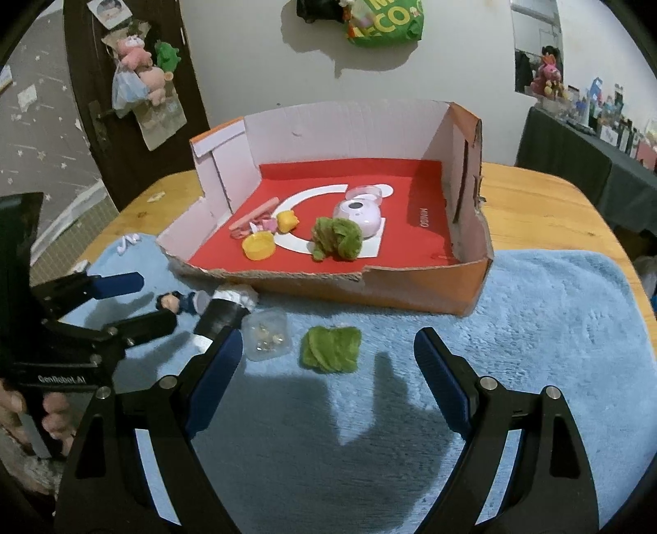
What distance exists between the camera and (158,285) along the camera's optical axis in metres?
0.24

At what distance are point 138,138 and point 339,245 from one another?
4.360 feet

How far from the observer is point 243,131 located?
0.31 m

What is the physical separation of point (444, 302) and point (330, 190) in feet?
0.70

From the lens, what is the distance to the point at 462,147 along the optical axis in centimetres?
19.5

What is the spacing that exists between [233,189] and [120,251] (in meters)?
0.21

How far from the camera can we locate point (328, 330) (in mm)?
144

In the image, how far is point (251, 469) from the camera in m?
0.10

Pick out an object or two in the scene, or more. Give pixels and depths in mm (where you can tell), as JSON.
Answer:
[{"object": "torn cardboard box", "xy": [411, 288], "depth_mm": 141}, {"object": "cluttered dark table", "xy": [575, 136]}, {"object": "clear container", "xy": [267, 335]}, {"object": "green fuzzy toy", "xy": [337, 238], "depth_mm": 201}, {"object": "small doll", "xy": [177, 302], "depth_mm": 196}, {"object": "yellow cap", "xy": [258, 245], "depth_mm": 228}]

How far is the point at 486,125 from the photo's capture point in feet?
3.03

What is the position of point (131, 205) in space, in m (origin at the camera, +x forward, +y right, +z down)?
(0.489, -0.491, -0.144)

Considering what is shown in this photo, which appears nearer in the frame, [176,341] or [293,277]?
[293,277]

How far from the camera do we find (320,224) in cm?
20.6

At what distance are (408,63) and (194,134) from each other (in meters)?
1.27

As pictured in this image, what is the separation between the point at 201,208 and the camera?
264 millimetres

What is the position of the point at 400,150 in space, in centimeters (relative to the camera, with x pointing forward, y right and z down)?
(28.3, 9.1, -13.8)

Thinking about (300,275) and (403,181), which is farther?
(403,181)

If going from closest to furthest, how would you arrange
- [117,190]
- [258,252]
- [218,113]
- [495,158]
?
[258,252] < [117,190] < [495,158] < [218,113]
